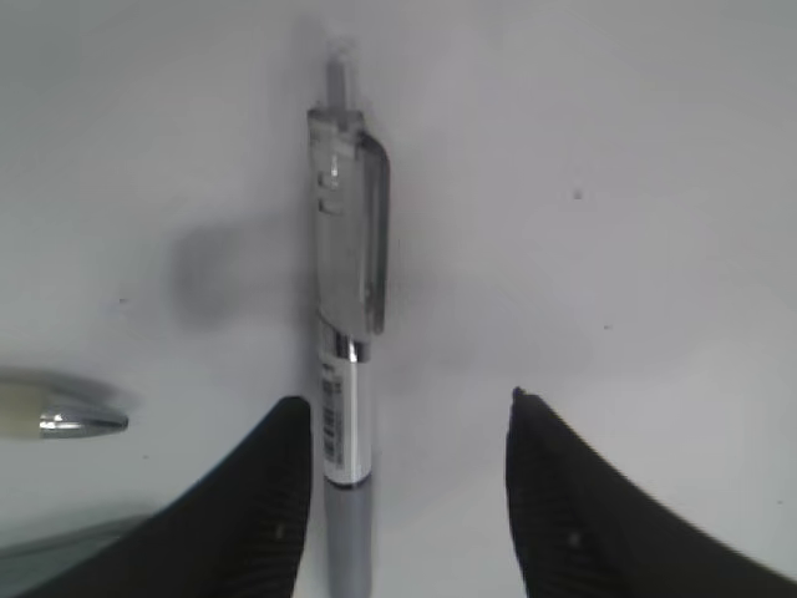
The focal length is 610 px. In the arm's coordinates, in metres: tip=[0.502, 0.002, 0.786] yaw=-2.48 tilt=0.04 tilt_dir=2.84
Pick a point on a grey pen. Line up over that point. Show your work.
Grey pen: pixel (343, 375)
Where the gripper would land: (407, 372)
Gap right in the image ≈ -0.014 m
Gap up in the image ≈ 0.005 m
Image right, in the arm's axes = (cos(yaw), sin(yaw)) = (cos(-2.48), sin(-2.48)) = (-0.789, -0.614)
Image up, in the arm's axes = (-sin(yaw), cos(yaw)) = (0.614, -0.789)
Move = gap right × image right + gap up × image up = -0.014 × (-0.789, -0.614) + 0.005 × (0.614, -0.789) = (0.014, 0.005) m
Goal = tip + move = (0.502, 0.002) + (0.014, 0.005) = (0.516, 0.007) m
Length of the move = √(0.014² + 0.005²) = 0.015 m
Lined up to begin with (within 0.02 m)? 0.015 < 0.02, so yes
